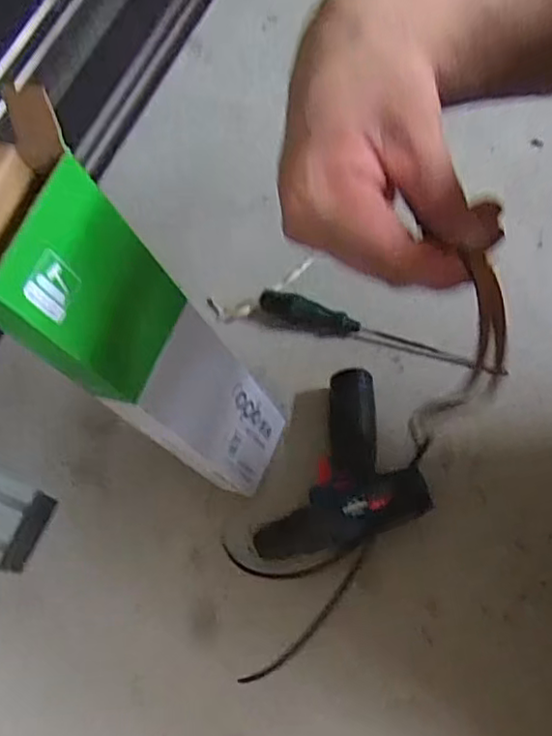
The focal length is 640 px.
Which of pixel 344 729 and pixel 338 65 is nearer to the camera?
pixel 338 65

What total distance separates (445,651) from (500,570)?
10.4 cm

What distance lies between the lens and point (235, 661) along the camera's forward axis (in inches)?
23.44

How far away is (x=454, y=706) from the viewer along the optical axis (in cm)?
56.0

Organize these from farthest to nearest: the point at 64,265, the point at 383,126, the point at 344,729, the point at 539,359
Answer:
the point at 539,359
the point at 344,729
the point at 64,265
the point at 383,126

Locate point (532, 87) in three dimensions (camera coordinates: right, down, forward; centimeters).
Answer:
(15.0, -15.9, 38.2)

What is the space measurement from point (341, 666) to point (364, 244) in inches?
17.78

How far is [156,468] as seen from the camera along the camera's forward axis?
71.0 cm

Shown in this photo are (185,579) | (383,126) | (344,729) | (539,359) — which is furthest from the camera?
(539,359)

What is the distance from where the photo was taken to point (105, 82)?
1.881ft

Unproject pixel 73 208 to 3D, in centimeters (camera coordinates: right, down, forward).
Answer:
(-11.1, -8.6, 39.8)

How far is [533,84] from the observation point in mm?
379

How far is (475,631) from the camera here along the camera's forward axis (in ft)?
1.939

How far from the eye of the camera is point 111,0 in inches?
20.35

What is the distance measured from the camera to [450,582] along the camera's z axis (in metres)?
0.612

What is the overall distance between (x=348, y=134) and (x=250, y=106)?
64.9cm

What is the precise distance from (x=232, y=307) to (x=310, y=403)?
0.149 metres

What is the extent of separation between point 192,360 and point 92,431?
247mm

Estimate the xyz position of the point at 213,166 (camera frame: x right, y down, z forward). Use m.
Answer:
(-0.066, -0.222, 0.789)

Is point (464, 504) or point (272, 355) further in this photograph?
point (272, 355)

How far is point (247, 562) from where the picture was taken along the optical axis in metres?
0.635

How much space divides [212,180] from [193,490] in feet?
1.174

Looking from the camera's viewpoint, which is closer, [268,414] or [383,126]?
[383,126]
